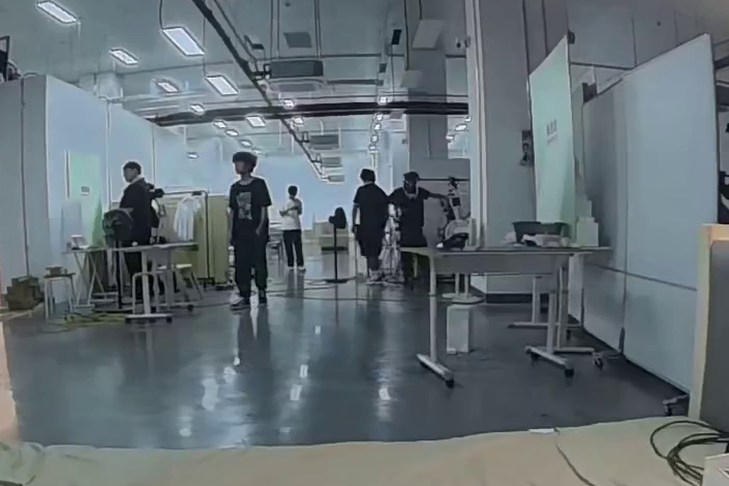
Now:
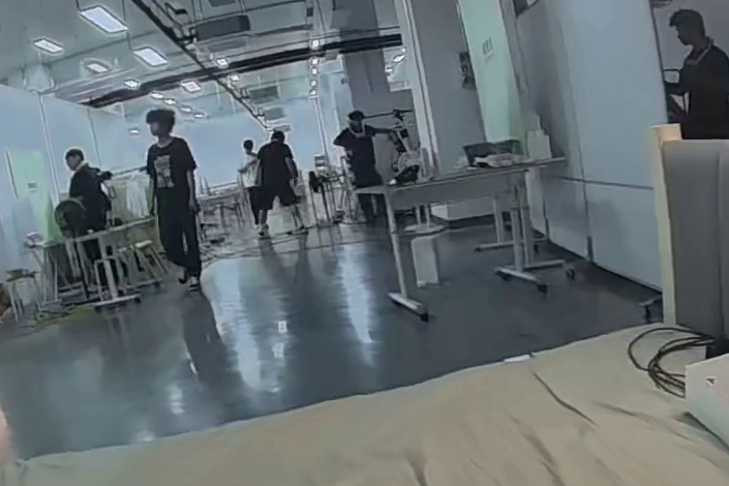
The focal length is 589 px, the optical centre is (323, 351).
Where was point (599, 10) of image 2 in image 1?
[665, 106]
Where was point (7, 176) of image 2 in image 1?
[63, 175]
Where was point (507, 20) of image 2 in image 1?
[574, 104]
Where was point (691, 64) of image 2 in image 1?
out of view
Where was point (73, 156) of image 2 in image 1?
[131, 168]
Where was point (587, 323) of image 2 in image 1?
[610, 411]
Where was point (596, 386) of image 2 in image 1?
[615, 466]
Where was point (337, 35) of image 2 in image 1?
[405, 95]
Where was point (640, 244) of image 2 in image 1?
[673, 342]
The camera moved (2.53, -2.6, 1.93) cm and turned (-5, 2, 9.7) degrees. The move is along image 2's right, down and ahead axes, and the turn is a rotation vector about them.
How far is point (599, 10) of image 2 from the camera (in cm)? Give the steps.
In image 1: (665, 106)
Lens distortion: too large to triangulate
Depth ≈ 253.1 cm
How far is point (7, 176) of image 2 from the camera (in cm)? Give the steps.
In image 1: (63, 175)
Lens distortion: too large to triangulate
Depth ≈ 651.9 cm
